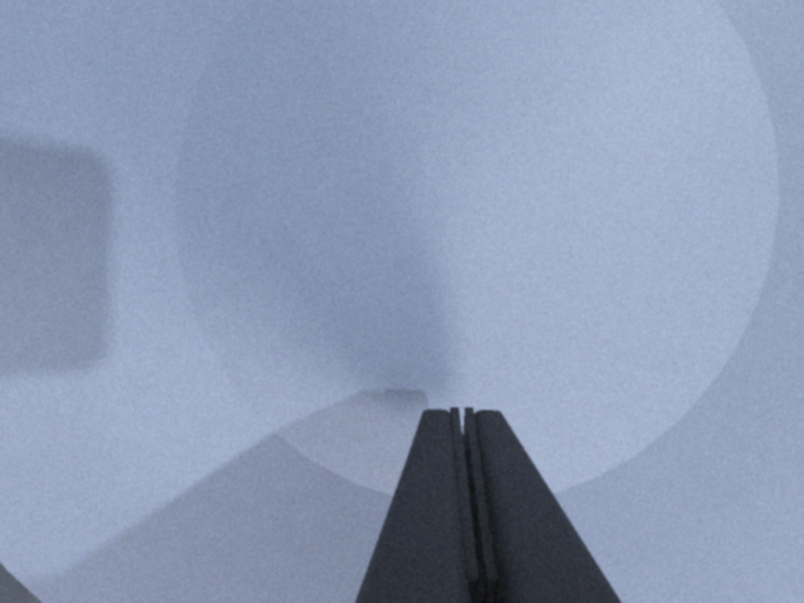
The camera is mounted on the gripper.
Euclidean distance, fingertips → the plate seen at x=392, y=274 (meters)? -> 0.031 meters
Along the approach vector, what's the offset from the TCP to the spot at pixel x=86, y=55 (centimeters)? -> 2.0 centimeters
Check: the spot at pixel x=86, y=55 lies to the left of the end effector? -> Yes
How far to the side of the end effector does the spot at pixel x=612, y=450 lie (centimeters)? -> Right 3.0 centimeters
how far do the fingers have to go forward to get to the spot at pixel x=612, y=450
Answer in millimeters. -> 16 millimeters
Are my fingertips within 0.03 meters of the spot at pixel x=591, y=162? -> No
